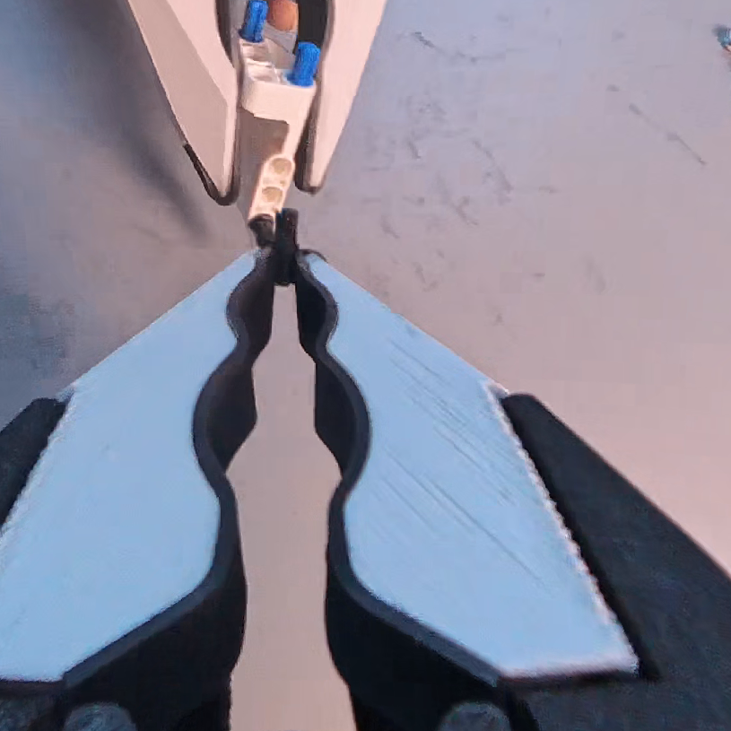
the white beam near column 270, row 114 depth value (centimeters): 14.9
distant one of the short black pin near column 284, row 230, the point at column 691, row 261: point at column 691, row 261
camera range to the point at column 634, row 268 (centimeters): 23.7
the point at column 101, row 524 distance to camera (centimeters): 7.6
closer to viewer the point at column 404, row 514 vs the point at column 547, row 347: point at column 404, row 514
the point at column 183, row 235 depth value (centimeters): 19.8
